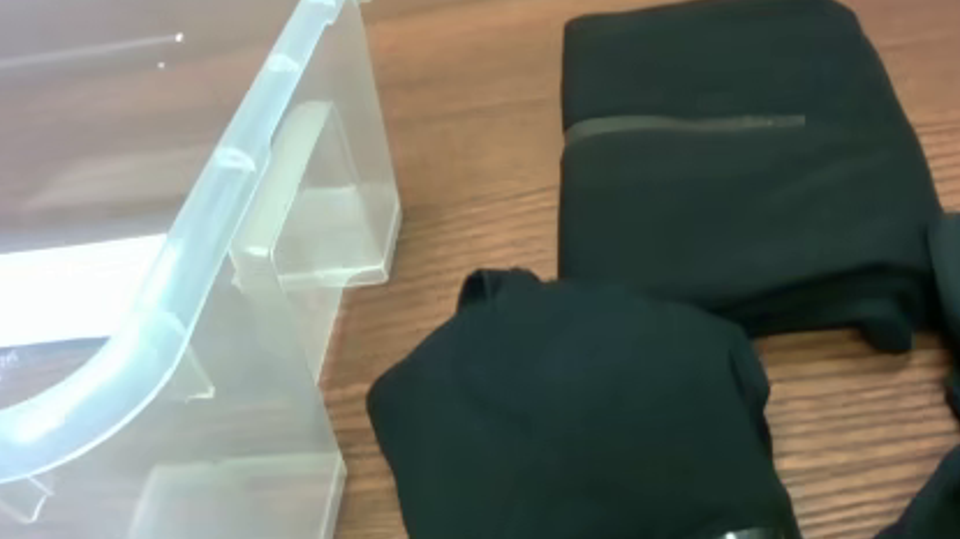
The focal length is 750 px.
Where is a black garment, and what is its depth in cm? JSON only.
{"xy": [748, 195], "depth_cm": 29.3}
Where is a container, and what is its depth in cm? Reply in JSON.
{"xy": [100, 186], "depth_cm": 40.2}
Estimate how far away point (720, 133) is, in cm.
32.8
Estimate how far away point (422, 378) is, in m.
0.255
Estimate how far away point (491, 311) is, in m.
0.256
